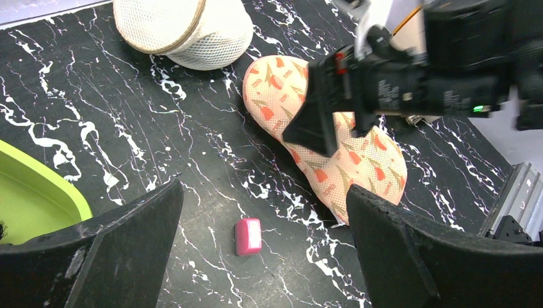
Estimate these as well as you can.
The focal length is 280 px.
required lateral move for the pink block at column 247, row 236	Left
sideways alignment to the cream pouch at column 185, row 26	9.9 cm left
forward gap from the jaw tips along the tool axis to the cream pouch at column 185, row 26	25.8 cm
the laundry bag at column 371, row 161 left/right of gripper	Right
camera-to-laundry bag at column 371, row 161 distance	40.8 cm
